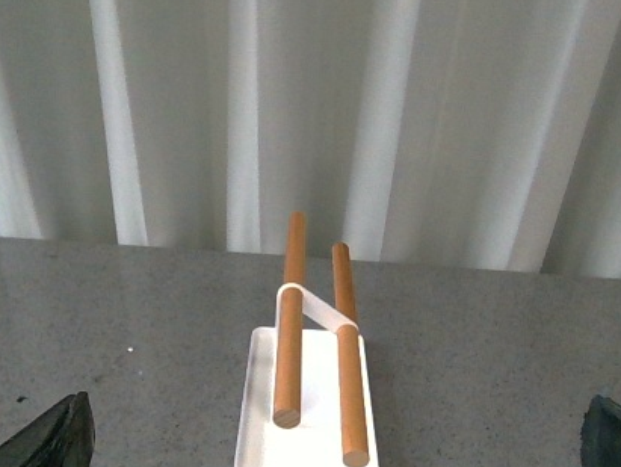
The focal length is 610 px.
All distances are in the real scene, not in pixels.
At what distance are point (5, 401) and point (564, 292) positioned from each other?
60.7cm

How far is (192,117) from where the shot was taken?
2.304 ft

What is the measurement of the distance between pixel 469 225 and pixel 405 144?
15.9 cm

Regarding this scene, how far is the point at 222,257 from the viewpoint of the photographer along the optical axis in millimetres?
731

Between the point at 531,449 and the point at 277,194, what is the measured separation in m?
0.386

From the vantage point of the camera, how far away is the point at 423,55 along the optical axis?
24.84 inches

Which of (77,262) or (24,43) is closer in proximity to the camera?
(24,43)

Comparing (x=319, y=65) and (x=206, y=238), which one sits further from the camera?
(x=206, y=238)

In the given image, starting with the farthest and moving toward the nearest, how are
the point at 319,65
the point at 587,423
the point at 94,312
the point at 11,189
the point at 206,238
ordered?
the point at 206,238 > the point at 11,189 > the point at 319,65 > the point at 94,312 > the point at 587,423

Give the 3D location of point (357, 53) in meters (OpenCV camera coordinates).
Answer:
(0.048, -0.187, 0.657)

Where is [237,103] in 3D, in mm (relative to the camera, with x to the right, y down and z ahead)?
(-79, -139, 666)

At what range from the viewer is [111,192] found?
0.744 metres

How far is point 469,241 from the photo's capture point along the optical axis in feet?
2.556

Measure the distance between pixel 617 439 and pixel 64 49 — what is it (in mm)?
698

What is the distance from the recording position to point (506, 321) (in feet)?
2.137

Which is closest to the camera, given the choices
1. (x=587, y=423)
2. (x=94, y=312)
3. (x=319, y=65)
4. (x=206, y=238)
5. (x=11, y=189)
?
(x=587, y=423)

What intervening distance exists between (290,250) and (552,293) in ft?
1.254

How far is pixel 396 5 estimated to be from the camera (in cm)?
60.9

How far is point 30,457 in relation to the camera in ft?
0.249

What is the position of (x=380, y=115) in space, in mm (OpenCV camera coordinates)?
(73, -124, 664)

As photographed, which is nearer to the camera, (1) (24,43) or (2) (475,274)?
(1) (24,43)

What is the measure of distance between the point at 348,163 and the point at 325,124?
55 millimetres

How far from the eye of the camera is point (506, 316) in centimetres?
66.1
